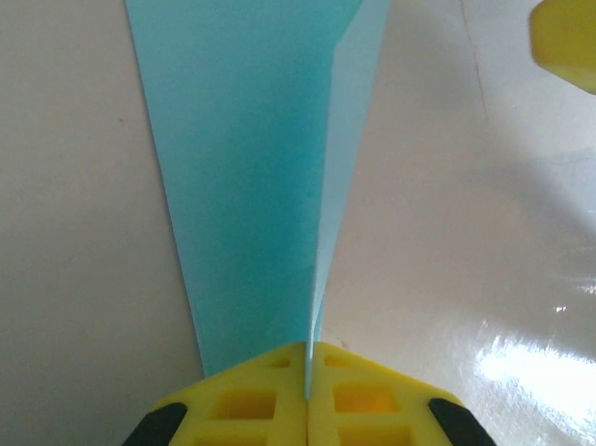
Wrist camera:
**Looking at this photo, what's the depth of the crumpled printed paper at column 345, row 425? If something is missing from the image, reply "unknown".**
unknown

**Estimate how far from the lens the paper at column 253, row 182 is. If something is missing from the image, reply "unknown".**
108 mm.

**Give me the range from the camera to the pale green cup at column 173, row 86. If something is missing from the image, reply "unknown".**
unknown

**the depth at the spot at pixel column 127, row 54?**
92 mm.

